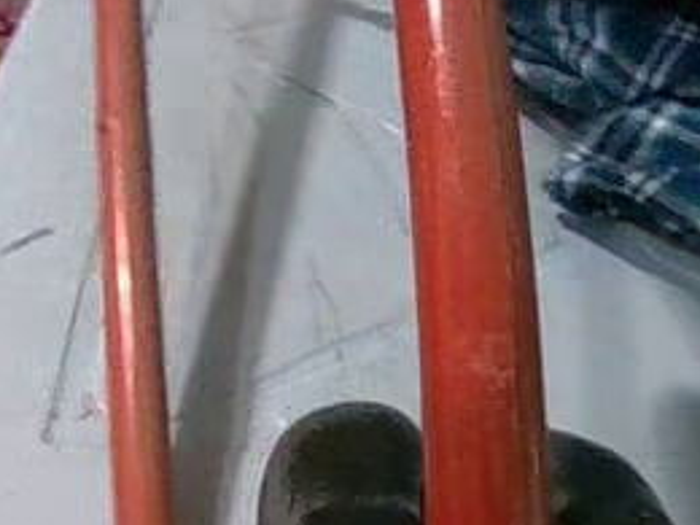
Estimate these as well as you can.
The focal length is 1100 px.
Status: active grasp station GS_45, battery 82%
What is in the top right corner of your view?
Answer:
A blue plaid cloth
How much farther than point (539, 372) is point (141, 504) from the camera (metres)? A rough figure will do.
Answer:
around 0.07 m
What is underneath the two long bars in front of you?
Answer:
A scratched white surface
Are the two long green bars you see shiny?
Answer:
They're orange-red, not green.
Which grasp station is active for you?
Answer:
GS_45
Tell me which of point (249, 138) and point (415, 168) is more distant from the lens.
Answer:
point (249, 138)
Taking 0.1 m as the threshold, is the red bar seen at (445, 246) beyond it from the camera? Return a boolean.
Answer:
false
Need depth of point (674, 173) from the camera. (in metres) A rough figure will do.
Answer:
around 0.22 m
